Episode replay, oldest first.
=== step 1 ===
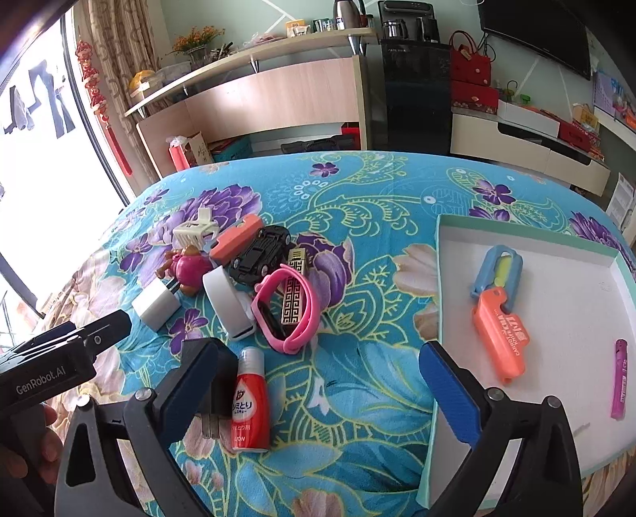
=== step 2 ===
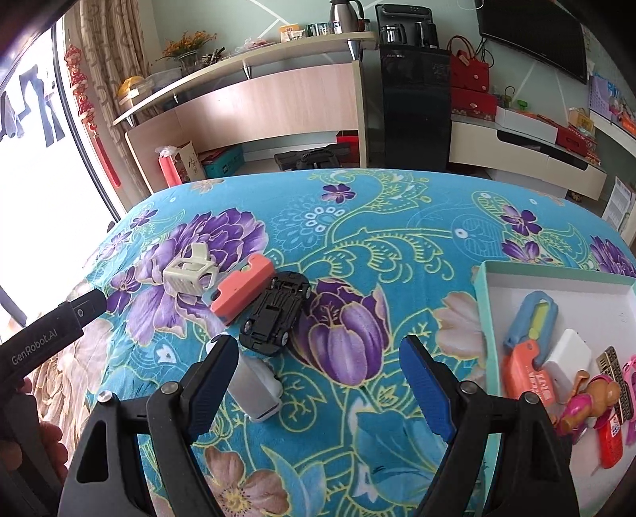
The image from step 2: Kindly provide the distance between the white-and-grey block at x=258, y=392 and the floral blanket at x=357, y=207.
~22.3 cm
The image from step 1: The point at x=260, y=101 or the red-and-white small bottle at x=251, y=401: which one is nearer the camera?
the red-and-white small bottle at x=251, y=401
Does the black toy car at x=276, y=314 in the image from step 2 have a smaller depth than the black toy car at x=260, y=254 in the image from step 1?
yep
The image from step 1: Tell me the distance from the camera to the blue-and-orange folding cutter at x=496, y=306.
~13.9 cm
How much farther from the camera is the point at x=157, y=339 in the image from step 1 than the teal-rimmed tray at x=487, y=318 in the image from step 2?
5.4 cm
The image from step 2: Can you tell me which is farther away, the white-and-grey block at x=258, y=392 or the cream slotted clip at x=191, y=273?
the cream slotted clip
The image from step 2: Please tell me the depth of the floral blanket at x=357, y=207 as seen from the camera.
~27.3 cm
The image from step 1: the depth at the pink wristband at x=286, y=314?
~17.5 cm
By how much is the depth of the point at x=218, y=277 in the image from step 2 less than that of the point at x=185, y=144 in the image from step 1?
85.8 cm
